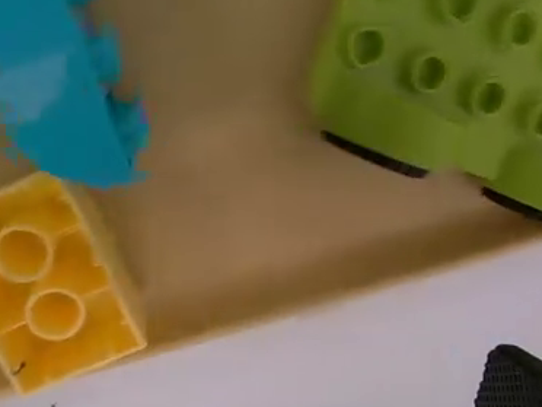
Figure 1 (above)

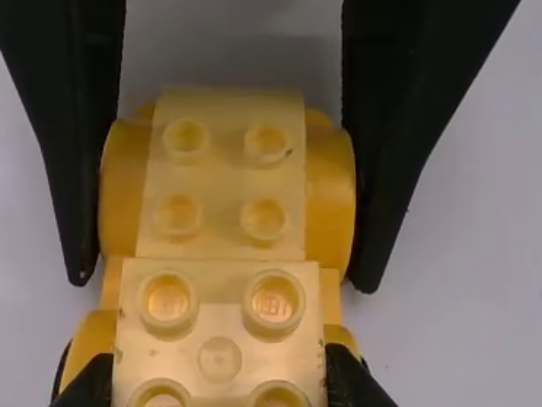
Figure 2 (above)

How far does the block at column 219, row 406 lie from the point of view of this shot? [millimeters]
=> 83 millimetres
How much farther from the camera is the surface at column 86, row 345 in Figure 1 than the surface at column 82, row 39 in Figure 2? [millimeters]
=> 34 millimetres
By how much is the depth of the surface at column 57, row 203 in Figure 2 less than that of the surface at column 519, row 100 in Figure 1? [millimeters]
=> 22 millimetres
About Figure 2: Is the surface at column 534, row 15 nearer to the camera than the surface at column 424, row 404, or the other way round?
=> the surface at column 424, row 404
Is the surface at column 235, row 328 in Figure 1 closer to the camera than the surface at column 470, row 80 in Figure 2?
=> no
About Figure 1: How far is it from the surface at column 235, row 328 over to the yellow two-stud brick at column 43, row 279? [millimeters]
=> 53 millimetres
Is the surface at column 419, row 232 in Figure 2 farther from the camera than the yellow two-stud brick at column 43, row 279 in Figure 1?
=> yes
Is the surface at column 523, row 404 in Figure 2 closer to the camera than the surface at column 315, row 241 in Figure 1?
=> yes
